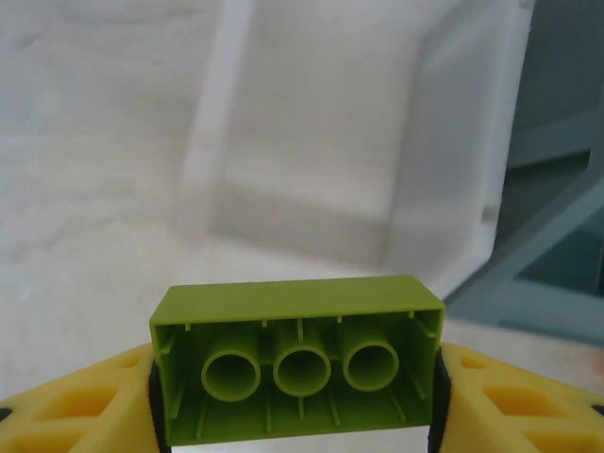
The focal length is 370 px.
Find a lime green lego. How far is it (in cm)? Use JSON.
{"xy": [296, 363], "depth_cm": 9.2}
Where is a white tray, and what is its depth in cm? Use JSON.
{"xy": [453, 189], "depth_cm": 15.6}
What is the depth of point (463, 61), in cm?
16.5
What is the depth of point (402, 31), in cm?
21.9
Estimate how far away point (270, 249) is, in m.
0.204
